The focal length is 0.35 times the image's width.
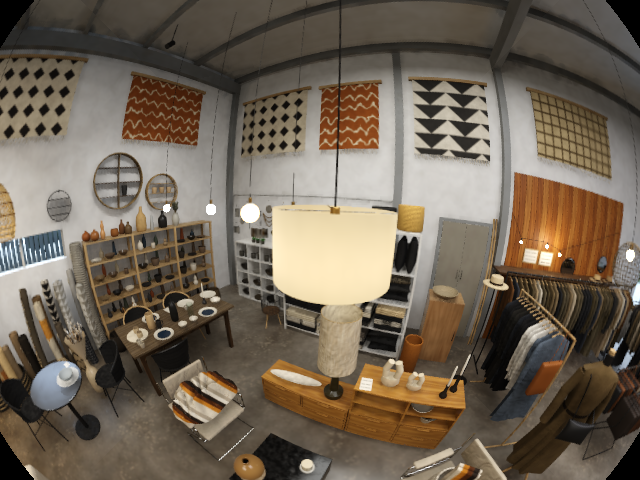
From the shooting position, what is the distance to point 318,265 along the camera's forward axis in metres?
0.613

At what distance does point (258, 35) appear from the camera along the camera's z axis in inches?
107.29

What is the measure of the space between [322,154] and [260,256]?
231.5 centimetres

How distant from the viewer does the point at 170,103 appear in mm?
3075

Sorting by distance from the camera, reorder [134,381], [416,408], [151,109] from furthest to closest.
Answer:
[151,109] > [134,381] > [416,408]

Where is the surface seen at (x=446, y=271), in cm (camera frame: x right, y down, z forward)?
(209.7, 52.2, 329.9)

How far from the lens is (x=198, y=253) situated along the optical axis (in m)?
4.200

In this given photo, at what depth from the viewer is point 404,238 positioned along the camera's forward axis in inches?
110.22

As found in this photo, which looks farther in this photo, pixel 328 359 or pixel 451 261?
pixel 451 261

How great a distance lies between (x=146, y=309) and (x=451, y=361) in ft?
15.343

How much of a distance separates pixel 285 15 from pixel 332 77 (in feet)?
5.184

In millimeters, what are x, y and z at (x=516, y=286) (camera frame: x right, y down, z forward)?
(2541, 601, 2079)

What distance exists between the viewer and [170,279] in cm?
352.2

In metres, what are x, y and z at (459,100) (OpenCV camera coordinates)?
(2.296, -2.296, 2.697)

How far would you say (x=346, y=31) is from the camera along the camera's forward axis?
2660mm

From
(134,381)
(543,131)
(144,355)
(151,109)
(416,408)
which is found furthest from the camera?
(151,109)

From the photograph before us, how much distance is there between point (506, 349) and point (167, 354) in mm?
3626

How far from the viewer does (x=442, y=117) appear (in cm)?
289.6

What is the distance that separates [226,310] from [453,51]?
5.630m

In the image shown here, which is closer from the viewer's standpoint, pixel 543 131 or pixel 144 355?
pixel 144 355

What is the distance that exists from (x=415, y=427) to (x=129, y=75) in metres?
6.220

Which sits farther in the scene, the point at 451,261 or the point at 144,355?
the point at 451,261

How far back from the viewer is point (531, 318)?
4.718 feet
